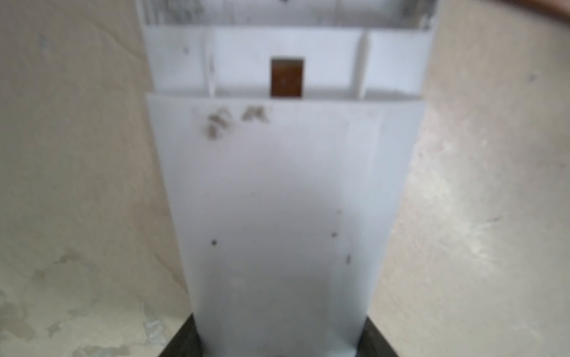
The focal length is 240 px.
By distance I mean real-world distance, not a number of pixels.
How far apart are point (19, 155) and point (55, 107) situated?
0.02m

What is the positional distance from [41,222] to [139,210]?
0.106ft

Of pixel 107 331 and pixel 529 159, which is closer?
pixel 529 159

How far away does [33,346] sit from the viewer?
98mm

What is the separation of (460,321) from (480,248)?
3.2 cm

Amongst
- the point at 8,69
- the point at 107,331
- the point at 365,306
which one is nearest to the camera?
the point at 8,69

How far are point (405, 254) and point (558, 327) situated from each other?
0.225ft

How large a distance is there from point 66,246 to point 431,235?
0.362 ft

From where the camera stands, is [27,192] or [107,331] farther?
[107,331]

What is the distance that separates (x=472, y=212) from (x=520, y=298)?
1.66 inches

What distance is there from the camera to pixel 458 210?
0.07 metres

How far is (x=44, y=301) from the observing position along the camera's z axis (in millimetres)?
84

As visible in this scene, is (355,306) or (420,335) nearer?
(355,306)

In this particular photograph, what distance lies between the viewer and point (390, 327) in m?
0.09

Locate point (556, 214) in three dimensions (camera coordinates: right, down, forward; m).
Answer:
(0.072, 0.009, 0.066)

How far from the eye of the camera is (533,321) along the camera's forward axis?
0.09 m

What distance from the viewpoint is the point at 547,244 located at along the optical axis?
0.232ft

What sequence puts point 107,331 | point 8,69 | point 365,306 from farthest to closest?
point 107,331
point 365,306
point 8,69

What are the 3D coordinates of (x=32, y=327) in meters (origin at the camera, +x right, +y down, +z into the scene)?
(-0.101, 0.056, 0.092)

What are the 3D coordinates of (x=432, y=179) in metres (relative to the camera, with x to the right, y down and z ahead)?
(0.037, 0.000, 0.062)

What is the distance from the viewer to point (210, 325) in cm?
6.8

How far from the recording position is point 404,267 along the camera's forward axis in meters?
0.07

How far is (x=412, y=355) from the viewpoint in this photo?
0.312 ft
